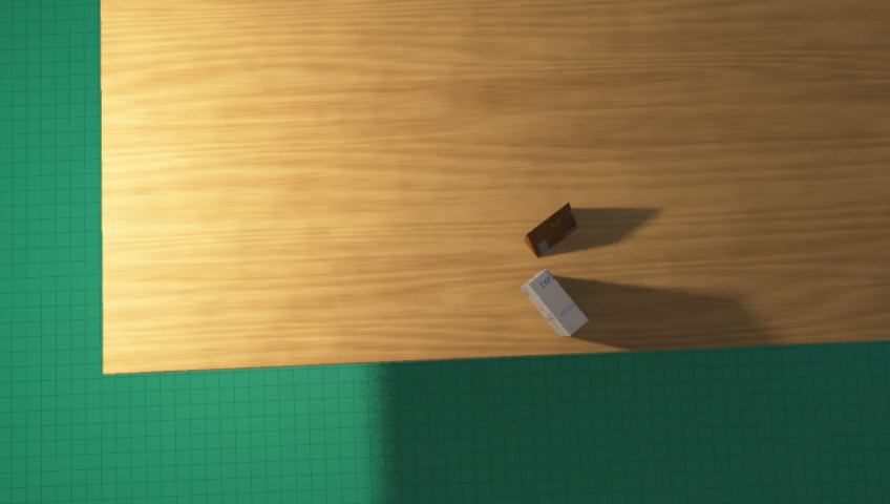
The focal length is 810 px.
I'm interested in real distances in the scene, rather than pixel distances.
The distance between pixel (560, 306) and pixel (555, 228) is 11.9 cm.
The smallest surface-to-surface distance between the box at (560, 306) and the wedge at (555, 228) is 1.9 cm.
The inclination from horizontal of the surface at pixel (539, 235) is 60 deg.
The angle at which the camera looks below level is 85 deg.
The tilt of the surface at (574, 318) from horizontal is 0 deg.
